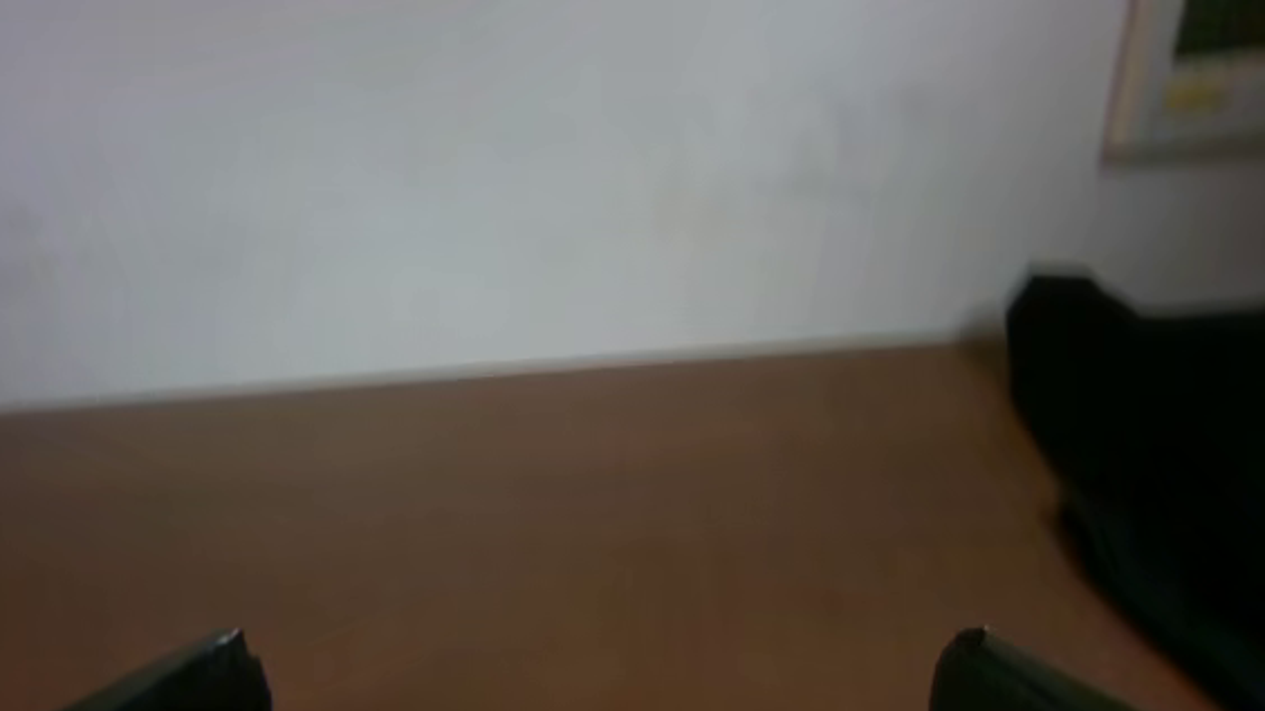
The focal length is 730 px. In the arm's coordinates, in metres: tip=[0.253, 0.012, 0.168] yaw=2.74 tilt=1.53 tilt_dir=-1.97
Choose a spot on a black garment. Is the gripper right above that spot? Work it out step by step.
Black garment: pixel (1167, 402)
Spot straight below the gripper: below the image
Offset right in the image: about 0.297 m
Offset up in the image: about 0.284 m
Image right, in the arm's axes = (cos(yaw), sin(yaw)) = (cos(2.74), sin(2.74)) = (-0.920, 0.391)
Image up, in the arm's axes = (-sin(yaw), cos(yaw)) = (-0.391, -0.920)
Move = offset right * image right + offset up * image up = 0.297 * (-0.920, 0.391) + 0.284 * (-0.391, -0.920) = (-0.384, -0.145) m
New position = tip + move = (0.253, 0.012) + (-0.384, -0.145) = (-0.131, -0.133) m
Length of the move = sqrt((-0.384)^2 + (-0.145)^2) = 0.410 m
Lined up (within 0.02 m)? 0.410 >= 0.02, so no
